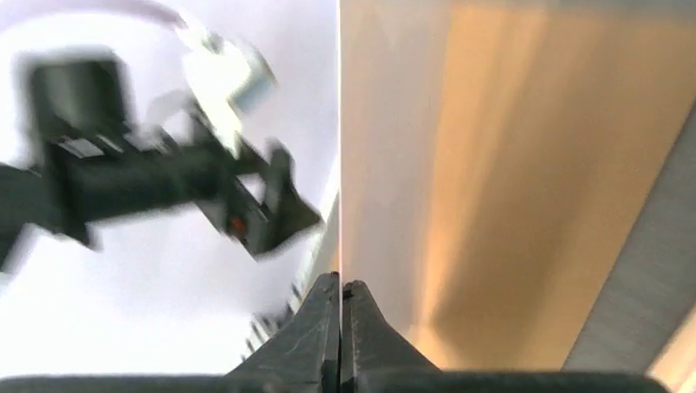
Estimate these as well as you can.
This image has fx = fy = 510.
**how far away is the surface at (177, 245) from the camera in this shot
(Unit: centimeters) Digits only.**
65.9

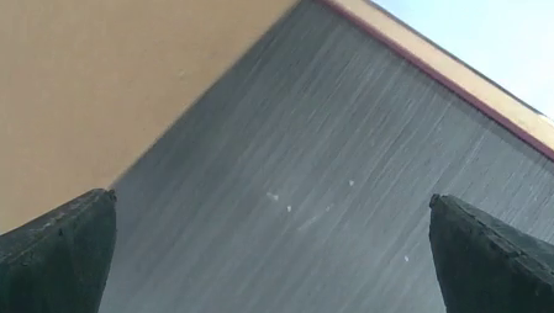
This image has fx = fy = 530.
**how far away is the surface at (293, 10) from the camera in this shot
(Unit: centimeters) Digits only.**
48.6

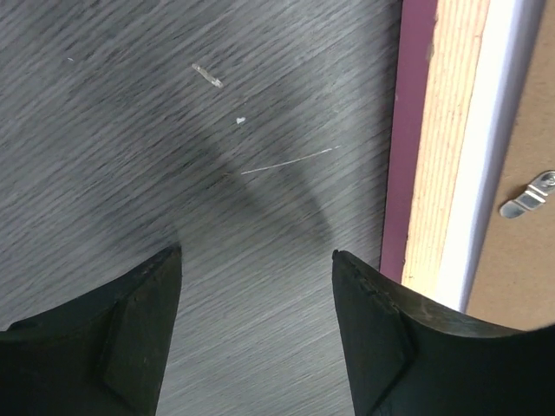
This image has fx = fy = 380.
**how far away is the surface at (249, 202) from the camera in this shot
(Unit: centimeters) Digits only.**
14.2

